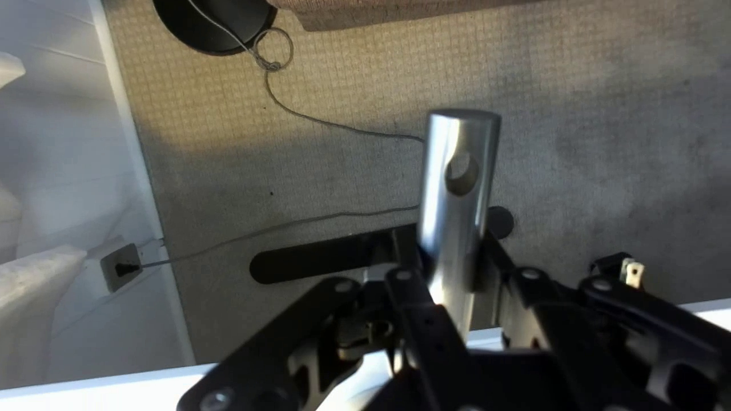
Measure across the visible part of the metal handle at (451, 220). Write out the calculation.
Real span ≈ 2.3 cm
Edge pixels: (419, 217), (486, 225)
Span in pixels = √((486 - 419)² + (225 - 217)²) = 67 px
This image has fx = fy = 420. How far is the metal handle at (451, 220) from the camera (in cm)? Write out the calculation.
Distance from the camera = focal length · real span / span in pixels = 420 · 2.3 / 67 = 14.4 cm
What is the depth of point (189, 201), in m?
1.026
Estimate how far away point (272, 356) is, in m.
0.092
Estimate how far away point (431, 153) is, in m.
0.139
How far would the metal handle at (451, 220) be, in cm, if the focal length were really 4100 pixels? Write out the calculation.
Distance from the camera = focal length · real span / span in pixels = 4100 · 2.3 / 67 = 140.7 cm
